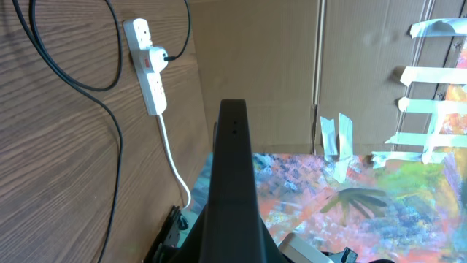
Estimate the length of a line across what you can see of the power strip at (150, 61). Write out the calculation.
Physical size ≈ 20.3 cm
Opposite edges: (139, 18), (164, 109)
Apparent size = √((164 - 139)² + (109 - 18)²) = 94 px
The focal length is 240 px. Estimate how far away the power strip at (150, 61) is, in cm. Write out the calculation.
Distance = focal length × physical size / apparent size = 240 × 20.3 / 94 = 51.8 cm
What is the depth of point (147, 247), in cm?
55.6
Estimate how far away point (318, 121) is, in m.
0.93
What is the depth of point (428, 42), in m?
0.76
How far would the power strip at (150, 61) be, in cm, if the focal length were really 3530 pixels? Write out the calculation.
Distance = focal length × physical size / apparent size = 3530 × 20.3 / 94 = 762.3 cm
